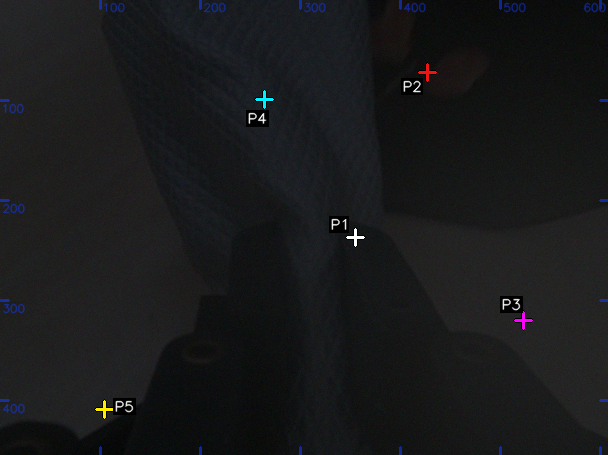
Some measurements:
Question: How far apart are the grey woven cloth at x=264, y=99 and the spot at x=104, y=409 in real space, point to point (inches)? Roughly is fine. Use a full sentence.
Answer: The vector from the grey woven cloth at x=264, y=99 to the spot at x=104, y=409 has a length of 6 inches.

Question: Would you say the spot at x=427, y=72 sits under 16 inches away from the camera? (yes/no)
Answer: yes

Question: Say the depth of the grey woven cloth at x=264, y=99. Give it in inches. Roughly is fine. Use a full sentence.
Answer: The camera is separated from the grey woven cloth at x=264, y=99 by 4 inches.

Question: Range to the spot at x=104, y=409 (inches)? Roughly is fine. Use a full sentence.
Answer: Seen from the camera, the spot at x=104, y=409 lies at a depth of 7 inches.

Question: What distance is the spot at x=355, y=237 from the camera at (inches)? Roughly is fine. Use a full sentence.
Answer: The spot at x=355, y=237 appears at a camera distance of 4 inches.

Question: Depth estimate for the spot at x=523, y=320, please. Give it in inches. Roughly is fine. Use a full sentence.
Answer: The image puts the spot at x=523, y=320 at a depth of 9 inches.

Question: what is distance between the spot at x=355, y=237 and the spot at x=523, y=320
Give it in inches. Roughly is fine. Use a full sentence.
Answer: The distance separating the spot at x=355, y=237 and the spot at x=523, y=320 is roughly 7 inches.

